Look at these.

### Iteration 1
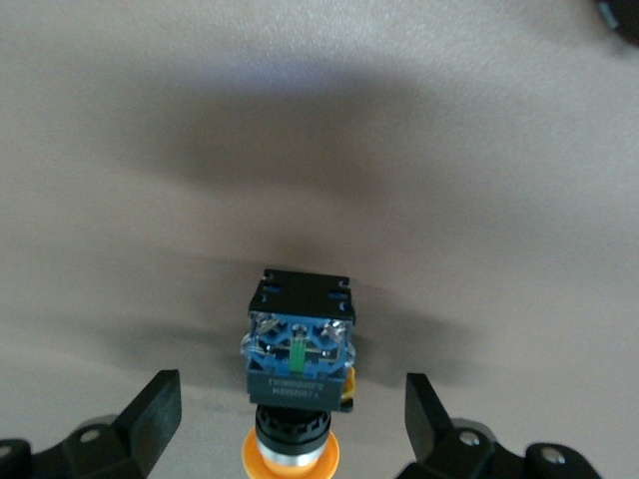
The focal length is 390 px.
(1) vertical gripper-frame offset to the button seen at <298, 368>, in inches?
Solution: up 0.9 inches
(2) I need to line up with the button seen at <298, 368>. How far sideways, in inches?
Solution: right 0.1 inches

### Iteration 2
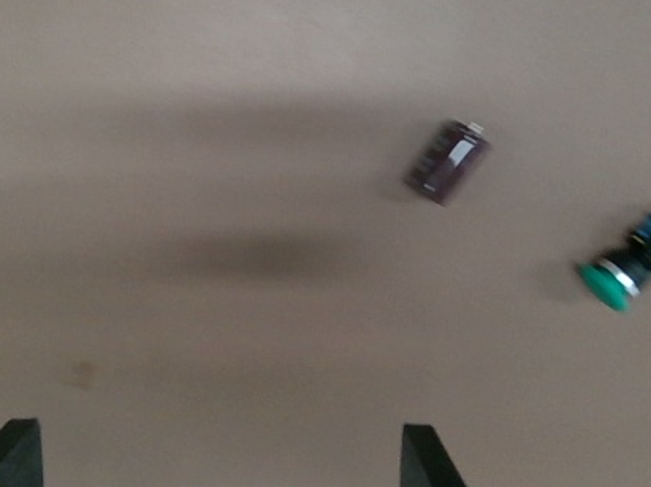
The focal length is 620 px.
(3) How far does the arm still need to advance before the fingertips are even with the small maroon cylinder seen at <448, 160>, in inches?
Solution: 9.5 inches

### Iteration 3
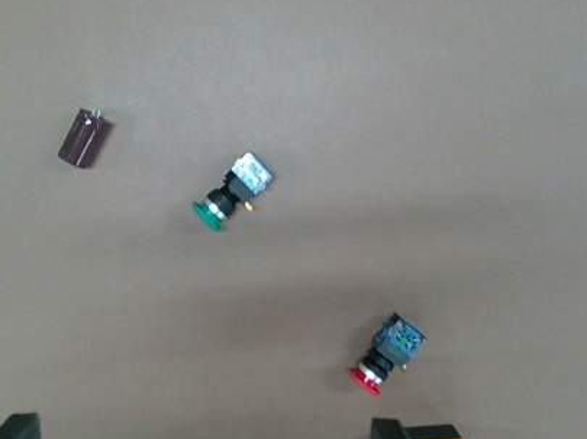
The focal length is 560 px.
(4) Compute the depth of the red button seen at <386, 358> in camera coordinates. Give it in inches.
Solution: 21.7 inches

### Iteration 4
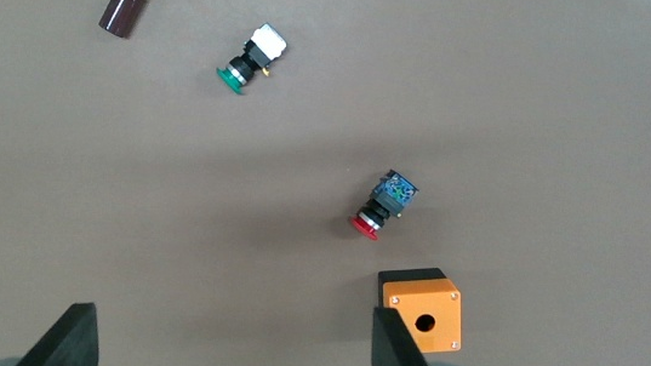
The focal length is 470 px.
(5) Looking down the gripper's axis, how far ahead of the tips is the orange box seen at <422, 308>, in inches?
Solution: 12.8 inches
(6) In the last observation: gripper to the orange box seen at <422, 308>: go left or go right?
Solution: right
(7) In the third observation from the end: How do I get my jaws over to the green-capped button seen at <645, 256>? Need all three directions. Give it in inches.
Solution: right 10.5 inches; up 0.1 inches; forward 9.5 inches
